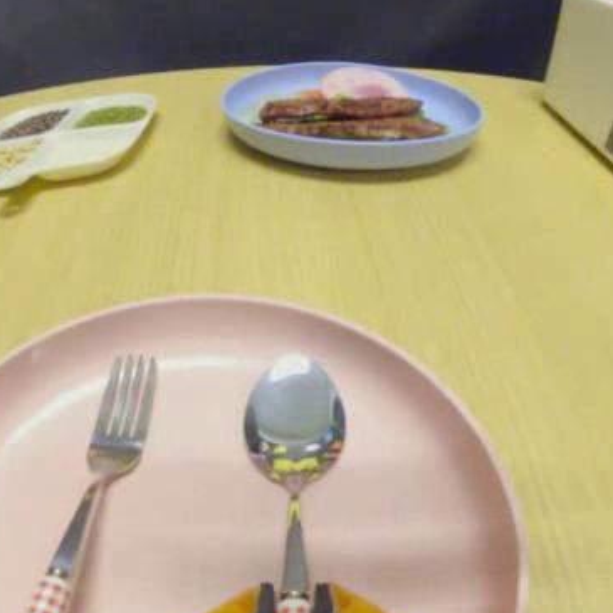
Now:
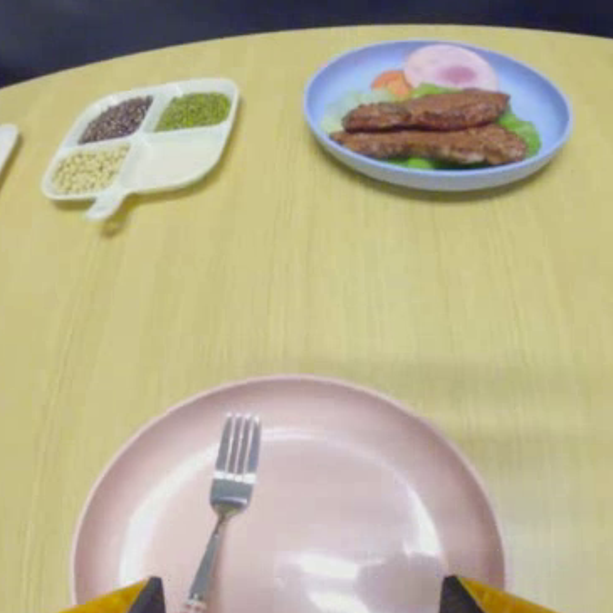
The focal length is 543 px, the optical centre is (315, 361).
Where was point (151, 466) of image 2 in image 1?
[11, 409]
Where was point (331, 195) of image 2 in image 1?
[245, 179]
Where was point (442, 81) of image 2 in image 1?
[357, 94]
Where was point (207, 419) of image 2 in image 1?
[85, 352]
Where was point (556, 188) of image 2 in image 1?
[475, 174]
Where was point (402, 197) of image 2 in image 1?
[318, 178]
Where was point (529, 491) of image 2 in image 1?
[504, 433]
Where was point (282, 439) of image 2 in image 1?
[182, 368]
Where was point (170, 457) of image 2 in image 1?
[36, 398]
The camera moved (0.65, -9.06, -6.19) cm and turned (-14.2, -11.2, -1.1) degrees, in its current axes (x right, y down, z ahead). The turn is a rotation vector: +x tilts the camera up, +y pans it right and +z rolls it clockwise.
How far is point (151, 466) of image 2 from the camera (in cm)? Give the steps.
Same point in image 1: (11, 409)
Lens distortion: too large to triangulate
Depth ≈ 26.4 cm
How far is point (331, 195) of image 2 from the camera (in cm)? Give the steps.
Same point in image 1: (245, 179)
Lens distortion: too large to triangulate
Depth ≈ 36.4 cm
